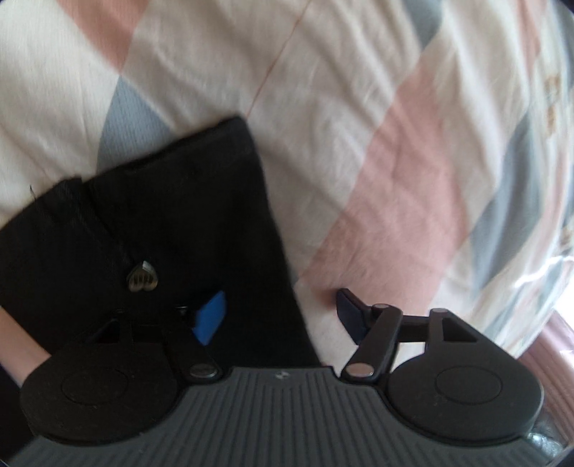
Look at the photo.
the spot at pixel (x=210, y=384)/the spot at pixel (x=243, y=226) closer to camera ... the spot at pixel (x=210, y=384)
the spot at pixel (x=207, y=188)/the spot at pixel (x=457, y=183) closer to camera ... the spot at pixel (x=207, y=188)
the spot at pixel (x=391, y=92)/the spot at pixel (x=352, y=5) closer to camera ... the spot at pixel (x=352, y=5)
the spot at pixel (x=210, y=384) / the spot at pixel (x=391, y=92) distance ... 15 cm
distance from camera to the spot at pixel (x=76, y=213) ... 10 cm
